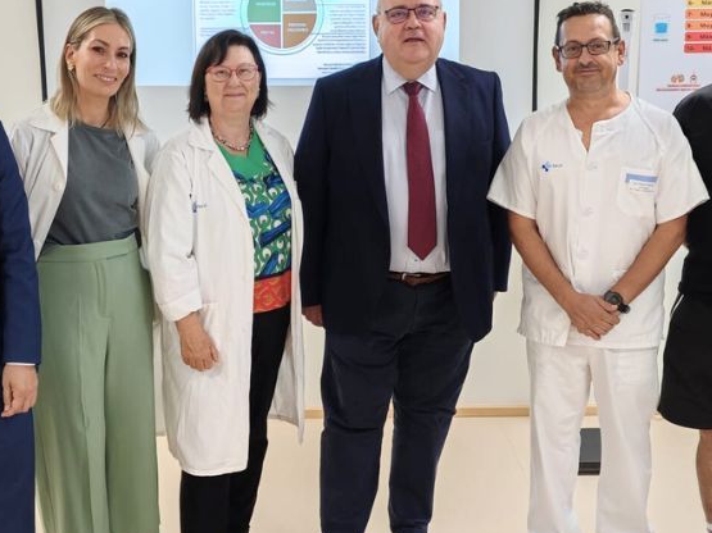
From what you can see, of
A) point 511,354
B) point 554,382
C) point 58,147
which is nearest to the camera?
point 58,147

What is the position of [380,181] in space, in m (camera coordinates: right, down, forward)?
(0.07, -0.24, 2.47)

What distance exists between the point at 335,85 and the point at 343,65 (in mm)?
1288

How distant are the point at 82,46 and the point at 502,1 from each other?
2.12 metres

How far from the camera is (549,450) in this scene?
8.93ft

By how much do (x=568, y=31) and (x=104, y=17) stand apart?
1.24m

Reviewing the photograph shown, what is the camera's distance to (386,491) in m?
3.47

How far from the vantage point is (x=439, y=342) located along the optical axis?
8.72 ft

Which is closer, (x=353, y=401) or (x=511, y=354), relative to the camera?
(x=353, y=401)

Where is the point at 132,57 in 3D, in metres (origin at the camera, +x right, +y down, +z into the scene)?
(-0.60, -0.57, 2.37)

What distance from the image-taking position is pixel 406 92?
8.29ft

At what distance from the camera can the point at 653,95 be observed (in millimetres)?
3940

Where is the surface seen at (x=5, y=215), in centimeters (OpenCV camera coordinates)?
(-82, -12, 206)

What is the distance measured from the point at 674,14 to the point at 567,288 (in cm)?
192

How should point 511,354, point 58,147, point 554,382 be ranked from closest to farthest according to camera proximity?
point 58,147 < point 554,382 < point 511,354

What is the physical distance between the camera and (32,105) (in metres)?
3.80

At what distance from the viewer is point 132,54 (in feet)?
7.75

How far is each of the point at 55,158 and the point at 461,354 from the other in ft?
4.22

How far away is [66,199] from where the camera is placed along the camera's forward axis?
2.29 meters

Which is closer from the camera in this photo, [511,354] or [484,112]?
[484,112]

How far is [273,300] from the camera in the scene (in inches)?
98.3

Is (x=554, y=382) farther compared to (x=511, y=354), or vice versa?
(x=511, y=354)

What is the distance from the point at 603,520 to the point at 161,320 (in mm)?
1457
